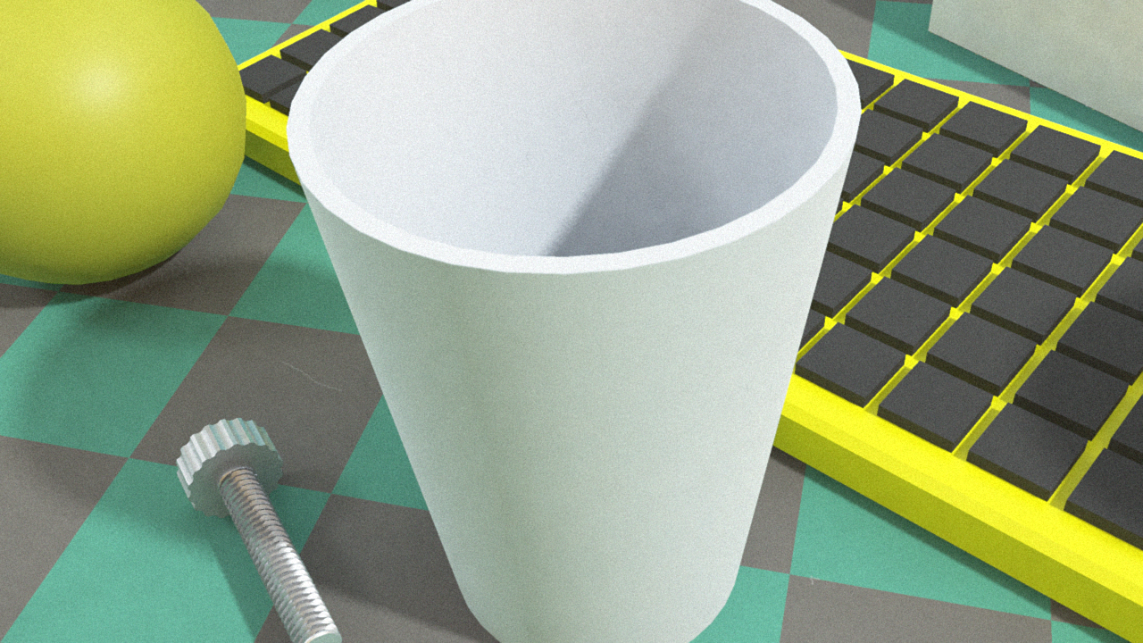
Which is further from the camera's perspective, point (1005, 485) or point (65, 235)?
point (65, 235)

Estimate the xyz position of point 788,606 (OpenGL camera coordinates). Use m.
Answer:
(0.040, -0.052, -0.222)

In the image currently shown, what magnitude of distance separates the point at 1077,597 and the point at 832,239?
0.096m

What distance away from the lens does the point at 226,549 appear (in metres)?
0.238

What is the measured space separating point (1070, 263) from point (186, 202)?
0.199 metres

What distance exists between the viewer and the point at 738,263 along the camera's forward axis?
14.5 cm

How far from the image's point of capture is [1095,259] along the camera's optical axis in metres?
0.265

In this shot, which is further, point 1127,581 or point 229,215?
point 229,215

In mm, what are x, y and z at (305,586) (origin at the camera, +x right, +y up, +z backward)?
(-47, -47, -216)

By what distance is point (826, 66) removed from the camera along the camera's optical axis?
0.170m

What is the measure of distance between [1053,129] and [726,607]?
0.521 ft

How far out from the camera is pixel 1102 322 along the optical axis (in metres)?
0.250

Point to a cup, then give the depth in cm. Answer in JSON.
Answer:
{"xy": [584, 367], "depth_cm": 15.1}

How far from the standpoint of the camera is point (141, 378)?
0.276 meters

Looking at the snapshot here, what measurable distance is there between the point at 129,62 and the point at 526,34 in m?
0.106

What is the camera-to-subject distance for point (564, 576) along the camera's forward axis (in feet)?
0.624

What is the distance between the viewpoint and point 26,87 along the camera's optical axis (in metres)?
0.251

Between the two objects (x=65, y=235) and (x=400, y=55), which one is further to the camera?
(x=65, y=235)
